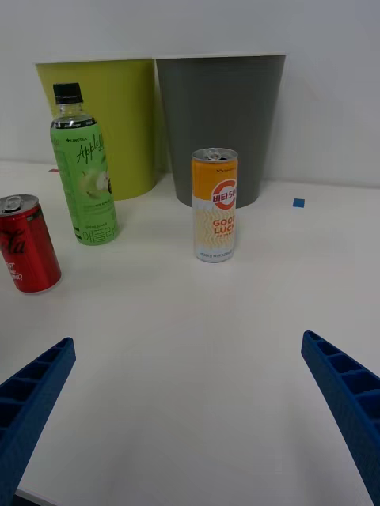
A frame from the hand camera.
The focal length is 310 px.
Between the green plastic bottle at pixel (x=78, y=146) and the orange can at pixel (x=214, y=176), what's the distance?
6.7 inches
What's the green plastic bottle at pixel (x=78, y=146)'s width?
Somewhere near 2.4 inches.
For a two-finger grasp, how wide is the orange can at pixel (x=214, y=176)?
It measures about 2.0 inches.
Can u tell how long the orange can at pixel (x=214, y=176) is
It comes to about 5.5 inches.
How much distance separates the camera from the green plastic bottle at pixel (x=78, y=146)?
About 14.7 inches.
